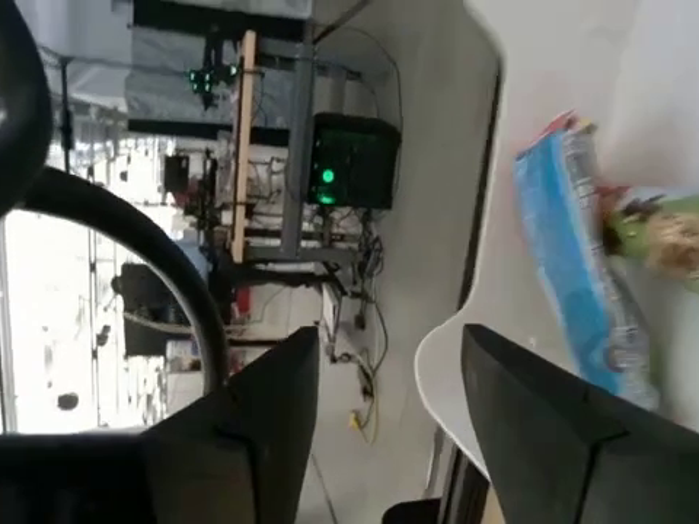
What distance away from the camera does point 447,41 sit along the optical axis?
213.9 centimetres

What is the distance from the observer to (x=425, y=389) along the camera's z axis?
19.8cm

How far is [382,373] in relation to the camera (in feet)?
9.06

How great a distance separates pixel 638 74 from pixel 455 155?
6.370 ft

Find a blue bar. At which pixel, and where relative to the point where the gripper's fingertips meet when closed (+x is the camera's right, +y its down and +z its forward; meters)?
(580,262), offset (0.074, -0.020, 0.063)

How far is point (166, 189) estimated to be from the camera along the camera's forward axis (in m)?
3.21

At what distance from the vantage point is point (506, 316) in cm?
21.1

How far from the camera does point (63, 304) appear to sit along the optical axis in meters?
3.43

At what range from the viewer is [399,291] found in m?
2.57

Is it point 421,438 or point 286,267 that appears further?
point 286,267

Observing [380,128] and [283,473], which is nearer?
[283,473]

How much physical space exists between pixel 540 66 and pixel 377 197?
2459mm

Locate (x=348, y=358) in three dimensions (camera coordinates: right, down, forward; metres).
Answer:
(-0.005, 0.677, 3.291)

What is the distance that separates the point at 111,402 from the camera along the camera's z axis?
3.62m

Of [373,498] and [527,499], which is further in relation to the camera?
[373,498]

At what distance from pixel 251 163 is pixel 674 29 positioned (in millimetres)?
2821

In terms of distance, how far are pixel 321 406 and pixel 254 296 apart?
131.0 cm

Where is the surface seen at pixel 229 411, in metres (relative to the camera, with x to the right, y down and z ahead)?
(-0.017, 0.021, 0.065)
